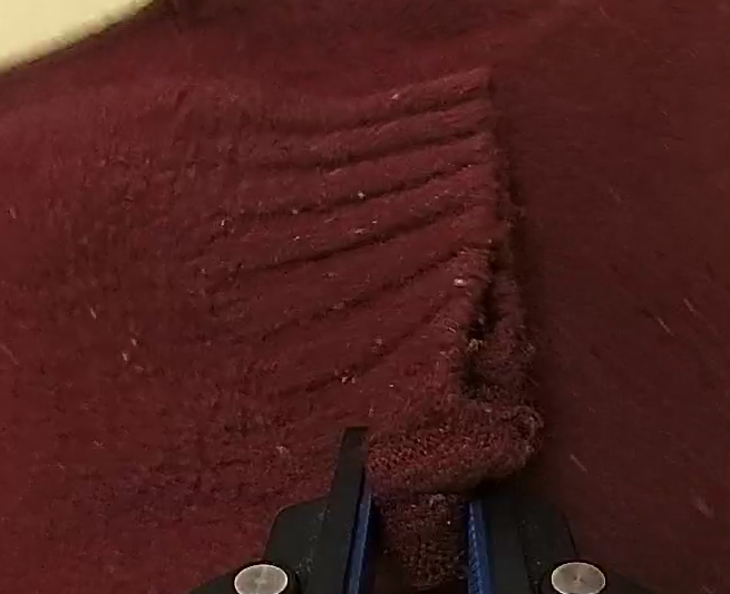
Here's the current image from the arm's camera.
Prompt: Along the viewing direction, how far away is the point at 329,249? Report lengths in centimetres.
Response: About 15.6 cm

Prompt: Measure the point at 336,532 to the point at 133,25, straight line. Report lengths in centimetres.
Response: About 18.7 cm

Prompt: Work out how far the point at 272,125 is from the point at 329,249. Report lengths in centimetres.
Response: About 4.0 cm

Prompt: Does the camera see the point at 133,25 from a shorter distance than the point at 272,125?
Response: No

